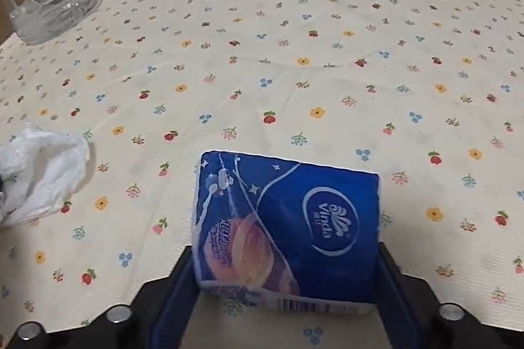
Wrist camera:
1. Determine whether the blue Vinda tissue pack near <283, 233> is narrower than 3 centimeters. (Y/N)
N
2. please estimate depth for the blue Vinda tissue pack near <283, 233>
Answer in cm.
10.6 centimeters
